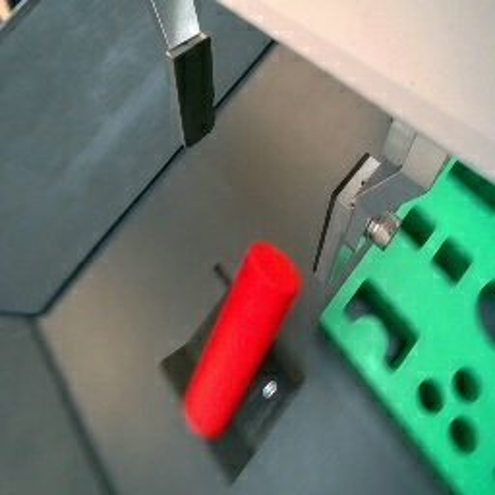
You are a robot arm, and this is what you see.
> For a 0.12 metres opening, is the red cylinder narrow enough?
yes
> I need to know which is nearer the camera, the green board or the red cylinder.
Looks like the red cylinder.
